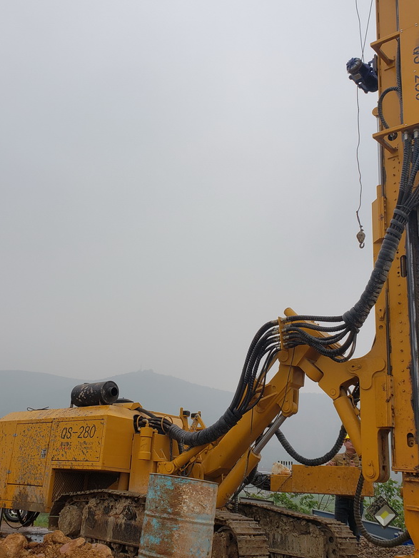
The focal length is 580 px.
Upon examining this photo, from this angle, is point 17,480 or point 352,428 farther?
point 17,480

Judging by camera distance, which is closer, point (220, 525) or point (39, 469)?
point (220, 525)

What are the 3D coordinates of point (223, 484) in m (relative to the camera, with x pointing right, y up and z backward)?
(0.18, -2.89, -8.34)

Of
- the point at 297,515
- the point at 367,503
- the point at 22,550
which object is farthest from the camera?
the point at 367,503

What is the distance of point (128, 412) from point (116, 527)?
1843mm

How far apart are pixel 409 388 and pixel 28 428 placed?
262 inches

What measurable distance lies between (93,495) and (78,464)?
1.76 ft

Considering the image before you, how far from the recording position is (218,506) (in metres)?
8.39

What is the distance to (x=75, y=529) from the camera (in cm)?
879

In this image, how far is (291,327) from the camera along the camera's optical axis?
7352 mm

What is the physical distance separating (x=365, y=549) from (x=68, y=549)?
8431mm

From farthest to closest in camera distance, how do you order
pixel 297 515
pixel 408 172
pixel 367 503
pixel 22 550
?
1. pixel 367 503
2. pixel 297 515
3. pixel 408 172
4. pixel 22 550

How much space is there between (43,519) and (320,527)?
1138cm

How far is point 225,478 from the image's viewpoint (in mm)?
8377

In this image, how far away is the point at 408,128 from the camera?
654 cm

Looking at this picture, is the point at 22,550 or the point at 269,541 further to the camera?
the point at 269,541

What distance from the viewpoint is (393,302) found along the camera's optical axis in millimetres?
6682

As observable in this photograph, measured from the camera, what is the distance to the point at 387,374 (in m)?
6.52

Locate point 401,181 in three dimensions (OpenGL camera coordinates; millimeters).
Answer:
(2078, 1060, -6354)

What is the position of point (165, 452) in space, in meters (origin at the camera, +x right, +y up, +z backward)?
(-0.69, -2.68, -9.14)

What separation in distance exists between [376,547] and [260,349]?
611cm

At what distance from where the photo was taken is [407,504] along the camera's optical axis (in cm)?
601

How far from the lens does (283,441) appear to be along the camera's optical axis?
31.0 ft
